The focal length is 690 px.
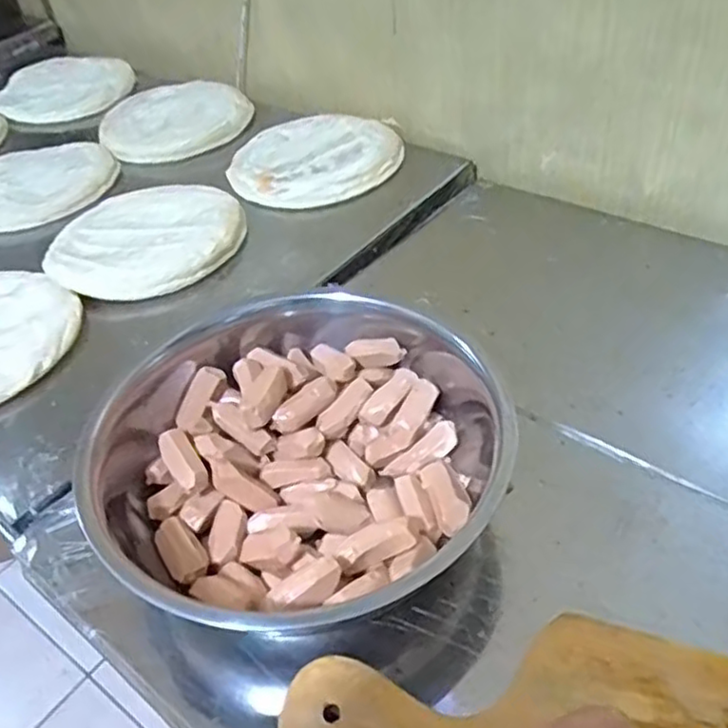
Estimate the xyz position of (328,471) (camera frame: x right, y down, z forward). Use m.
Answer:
(-0.024, 0.074, 0.469)

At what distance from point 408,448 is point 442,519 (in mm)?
65

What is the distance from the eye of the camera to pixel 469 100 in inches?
30.01

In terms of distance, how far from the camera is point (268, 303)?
0.52 m

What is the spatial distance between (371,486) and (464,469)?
0.07 meters

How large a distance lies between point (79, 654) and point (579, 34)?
3.783ft

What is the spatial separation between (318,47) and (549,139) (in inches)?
13.25

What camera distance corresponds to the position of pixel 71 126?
101.2 cm

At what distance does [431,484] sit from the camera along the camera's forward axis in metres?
0.45

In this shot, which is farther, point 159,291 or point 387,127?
point 387,127

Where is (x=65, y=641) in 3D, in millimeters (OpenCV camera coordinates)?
(-503, 466, 1156)

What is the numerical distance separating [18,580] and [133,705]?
0.35 meters

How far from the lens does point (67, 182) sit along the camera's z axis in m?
0.83

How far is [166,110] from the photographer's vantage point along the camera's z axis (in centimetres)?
90.1

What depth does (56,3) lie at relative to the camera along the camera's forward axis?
1.10 m

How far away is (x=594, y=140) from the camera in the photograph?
0.68 metres

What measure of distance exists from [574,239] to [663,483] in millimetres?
305

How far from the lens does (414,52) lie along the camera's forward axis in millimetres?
782

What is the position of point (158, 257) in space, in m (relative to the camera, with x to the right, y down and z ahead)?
(-0.198, -0.103, 0.662)

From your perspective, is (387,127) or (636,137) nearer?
(636,137)

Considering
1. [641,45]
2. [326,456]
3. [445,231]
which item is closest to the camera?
[326,456]

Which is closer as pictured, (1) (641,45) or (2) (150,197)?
(1) (641,45)

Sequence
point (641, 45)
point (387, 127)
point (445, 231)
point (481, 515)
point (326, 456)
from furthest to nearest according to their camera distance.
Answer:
point (387, 127) → point (445, 231) → point (641, 45) → point (326, 456) → point (481, 515)
